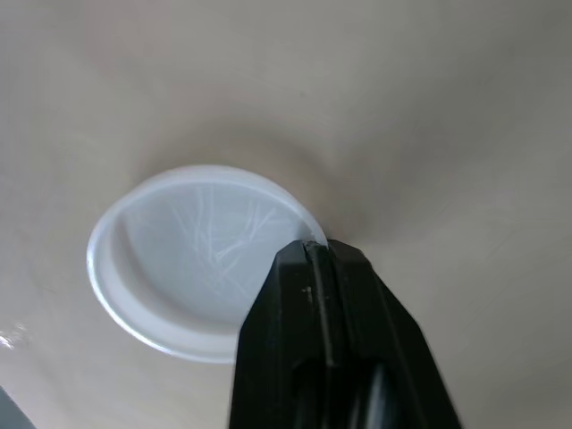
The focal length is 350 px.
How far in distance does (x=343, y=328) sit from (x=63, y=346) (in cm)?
12.9

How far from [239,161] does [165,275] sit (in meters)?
0.04

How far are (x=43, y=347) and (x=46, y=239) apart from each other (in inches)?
2.26

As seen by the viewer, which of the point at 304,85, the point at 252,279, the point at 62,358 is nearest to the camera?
the point at 304,85

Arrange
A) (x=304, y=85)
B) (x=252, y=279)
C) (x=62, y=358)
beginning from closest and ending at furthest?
1. (x=304, y=85)
2. (x=252, y=279)
3. (x=62, y=358)

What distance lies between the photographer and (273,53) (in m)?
0.08

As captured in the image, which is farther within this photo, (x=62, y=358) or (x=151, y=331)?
(x=62, y=358)

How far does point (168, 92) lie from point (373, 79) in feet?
0.16

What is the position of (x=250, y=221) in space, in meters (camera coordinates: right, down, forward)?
(-0.010, 0.001, 0.093)

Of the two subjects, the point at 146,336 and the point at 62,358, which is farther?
the point at 62,358

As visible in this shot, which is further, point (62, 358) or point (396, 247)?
point (62, 358)

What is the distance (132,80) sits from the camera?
8.3 centimetres

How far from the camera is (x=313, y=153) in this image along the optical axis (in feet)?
0.29

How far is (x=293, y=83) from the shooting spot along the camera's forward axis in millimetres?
80

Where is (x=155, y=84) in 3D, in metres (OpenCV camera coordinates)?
(-0.032, -0.032, 0.083)

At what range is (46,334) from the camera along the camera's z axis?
136mm

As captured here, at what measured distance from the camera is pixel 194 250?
0.333 feet

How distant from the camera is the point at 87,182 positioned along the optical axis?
3.94 inches

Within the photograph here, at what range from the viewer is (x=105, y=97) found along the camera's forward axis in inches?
3.40

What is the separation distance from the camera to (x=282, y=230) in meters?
0.09

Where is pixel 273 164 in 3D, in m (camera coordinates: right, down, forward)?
(-0.004, -0.014, 0.093)
